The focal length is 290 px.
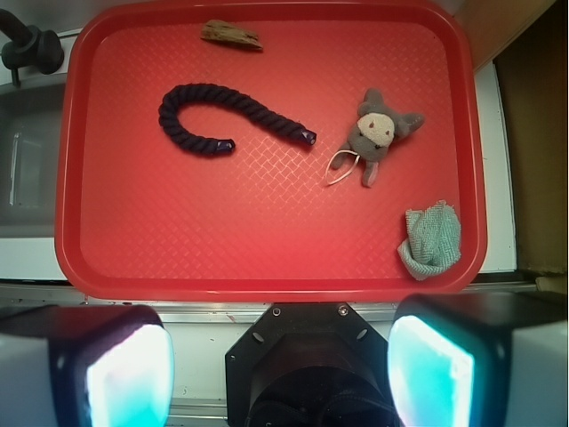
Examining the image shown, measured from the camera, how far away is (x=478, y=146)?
0.890 feet

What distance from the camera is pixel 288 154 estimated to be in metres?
0.293

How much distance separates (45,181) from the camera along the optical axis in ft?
0.983

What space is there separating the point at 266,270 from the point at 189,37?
25.8 cm

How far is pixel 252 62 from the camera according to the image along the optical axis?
0.984 feet

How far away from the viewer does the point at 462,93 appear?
282 mm

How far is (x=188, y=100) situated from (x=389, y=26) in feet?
0.748

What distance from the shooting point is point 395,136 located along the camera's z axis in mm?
262

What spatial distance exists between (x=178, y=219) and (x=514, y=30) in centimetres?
35.1

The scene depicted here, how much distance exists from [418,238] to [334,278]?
86mm

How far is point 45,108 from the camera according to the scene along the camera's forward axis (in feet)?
0.998

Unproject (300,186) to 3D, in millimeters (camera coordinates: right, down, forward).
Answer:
(29, -31, 291)

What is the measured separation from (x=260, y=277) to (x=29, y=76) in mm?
348

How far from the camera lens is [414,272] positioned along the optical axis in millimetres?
253

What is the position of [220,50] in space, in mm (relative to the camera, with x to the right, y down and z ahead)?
(-52, -176, 301)

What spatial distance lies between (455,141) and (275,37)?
0.216 m

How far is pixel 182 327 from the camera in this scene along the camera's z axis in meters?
0.284

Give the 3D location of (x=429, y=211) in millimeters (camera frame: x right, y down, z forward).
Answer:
(134, -6, 241)
